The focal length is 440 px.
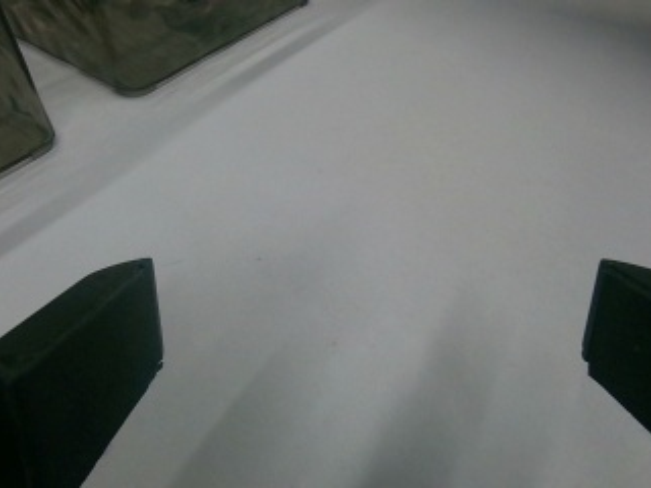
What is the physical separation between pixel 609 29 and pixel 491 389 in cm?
31.4

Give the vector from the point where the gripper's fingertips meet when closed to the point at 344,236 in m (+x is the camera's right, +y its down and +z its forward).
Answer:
(-0.005, -0.009, 0.051)

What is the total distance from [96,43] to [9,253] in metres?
0.097

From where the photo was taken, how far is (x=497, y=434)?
0.125 meters

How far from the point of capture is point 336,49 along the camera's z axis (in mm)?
249

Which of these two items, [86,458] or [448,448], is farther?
[448,448]

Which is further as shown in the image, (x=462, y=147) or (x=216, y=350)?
(x=462, y=147)

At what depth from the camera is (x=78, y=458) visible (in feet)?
0.213

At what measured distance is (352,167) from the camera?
0.188m

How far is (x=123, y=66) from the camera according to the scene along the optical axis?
18.8 cm

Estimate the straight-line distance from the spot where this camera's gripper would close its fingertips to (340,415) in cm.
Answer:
4.4

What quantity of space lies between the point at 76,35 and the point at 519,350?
21.6cm

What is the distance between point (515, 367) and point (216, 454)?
0.093 metres

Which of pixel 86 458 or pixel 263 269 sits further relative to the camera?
pixel 263 269

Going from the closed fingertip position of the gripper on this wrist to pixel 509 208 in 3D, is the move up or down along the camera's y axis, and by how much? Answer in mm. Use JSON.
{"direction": "up", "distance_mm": 21}

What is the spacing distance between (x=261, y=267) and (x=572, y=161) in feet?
0.525

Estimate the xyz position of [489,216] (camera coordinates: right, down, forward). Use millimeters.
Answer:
(67, -11, 179)

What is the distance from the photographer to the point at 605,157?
0.215m

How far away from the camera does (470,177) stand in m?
0.193

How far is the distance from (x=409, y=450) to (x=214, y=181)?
0.387ft

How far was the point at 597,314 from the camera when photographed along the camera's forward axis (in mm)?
79

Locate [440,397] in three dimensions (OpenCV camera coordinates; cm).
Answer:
(3.4, 4.5, 13.0)

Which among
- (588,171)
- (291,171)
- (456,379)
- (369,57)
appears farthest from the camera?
(369,57)

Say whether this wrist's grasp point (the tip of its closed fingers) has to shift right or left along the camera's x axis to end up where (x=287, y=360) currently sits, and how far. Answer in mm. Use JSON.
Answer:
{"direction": "left", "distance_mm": 23}

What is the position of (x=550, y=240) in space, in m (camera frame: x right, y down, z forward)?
(0.090, -0.001, 0.175)

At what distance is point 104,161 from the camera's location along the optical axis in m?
0.174

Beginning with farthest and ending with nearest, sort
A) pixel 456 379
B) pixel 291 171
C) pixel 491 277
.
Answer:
pixel 291 171
pixel 491 277
pixel 456 379
